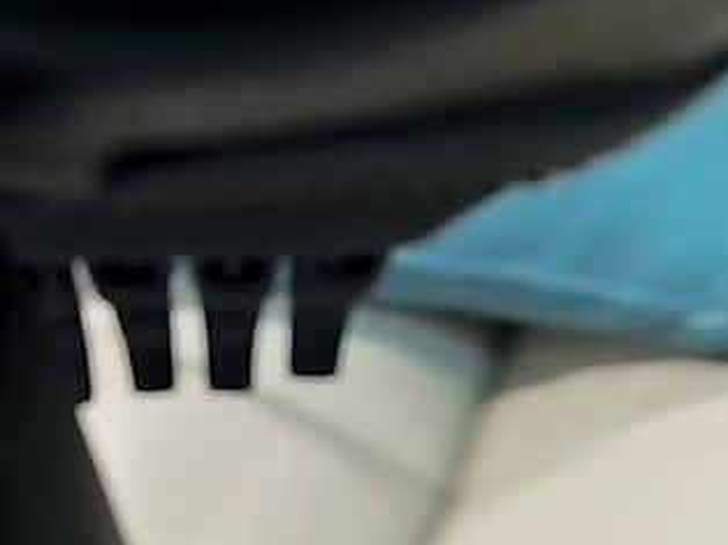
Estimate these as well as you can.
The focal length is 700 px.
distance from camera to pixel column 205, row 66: 5 cm
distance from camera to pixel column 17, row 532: 6 cm
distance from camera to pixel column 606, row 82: 6 cm
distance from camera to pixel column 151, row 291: 10 cm
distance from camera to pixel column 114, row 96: 5 cm
